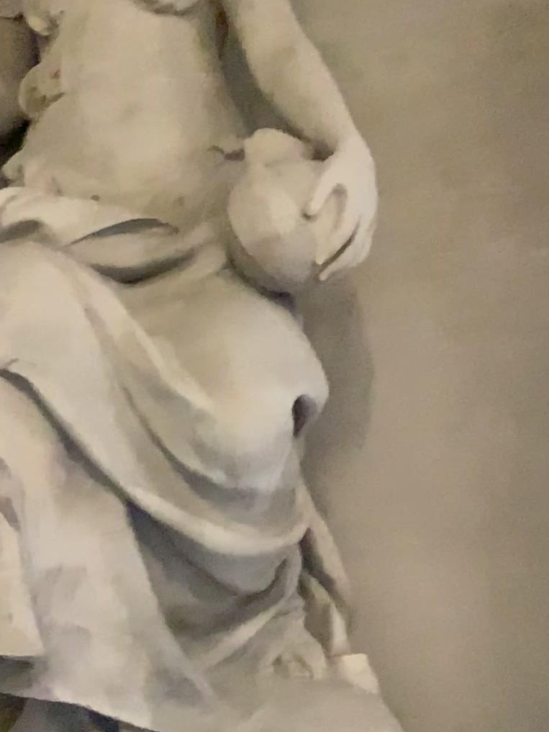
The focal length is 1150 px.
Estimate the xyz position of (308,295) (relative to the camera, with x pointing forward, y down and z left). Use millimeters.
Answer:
(3696, -226, -110)

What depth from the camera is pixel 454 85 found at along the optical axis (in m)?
3.67

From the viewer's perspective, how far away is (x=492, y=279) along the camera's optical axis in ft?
11.8

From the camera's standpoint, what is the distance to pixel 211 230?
2.89m

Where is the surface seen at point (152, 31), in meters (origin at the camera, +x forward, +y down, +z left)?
(3.15, -0.92, 0.34)

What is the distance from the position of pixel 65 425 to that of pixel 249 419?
0.41 metres

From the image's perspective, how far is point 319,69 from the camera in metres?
3.01

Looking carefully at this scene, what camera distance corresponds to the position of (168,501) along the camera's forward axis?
104 inches

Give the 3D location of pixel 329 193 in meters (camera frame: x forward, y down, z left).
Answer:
(2.68, -0.40, -0.13)

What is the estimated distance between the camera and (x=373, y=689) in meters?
3.26

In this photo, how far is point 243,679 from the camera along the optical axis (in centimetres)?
302

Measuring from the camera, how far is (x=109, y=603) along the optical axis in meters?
2.61

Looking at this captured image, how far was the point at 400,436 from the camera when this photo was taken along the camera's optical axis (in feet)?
12.2
